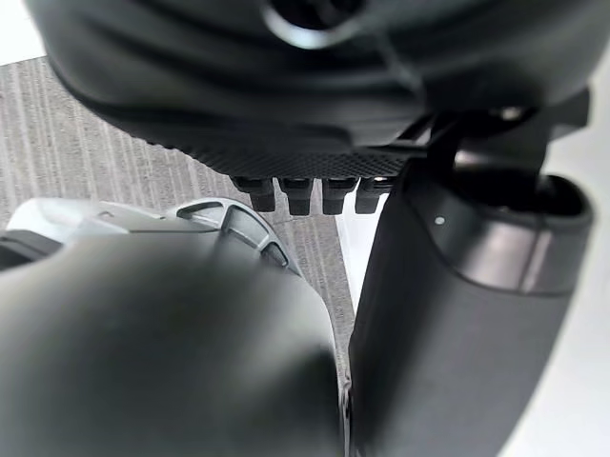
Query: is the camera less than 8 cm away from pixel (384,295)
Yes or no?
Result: yes
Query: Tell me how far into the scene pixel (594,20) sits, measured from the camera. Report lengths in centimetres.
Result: I'd estimate 3 cm.
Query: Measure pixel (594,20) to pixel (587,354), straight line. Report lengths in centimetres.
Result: Approximately 20 cm.
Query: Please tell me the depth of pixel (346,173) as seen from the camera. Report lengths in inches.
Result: Looks like 3 in.
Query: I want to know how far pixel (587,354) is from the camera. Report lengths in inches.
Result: 6 in or so.
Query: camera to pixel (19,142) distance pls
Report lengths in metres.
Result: Estimated at 0.59 m.
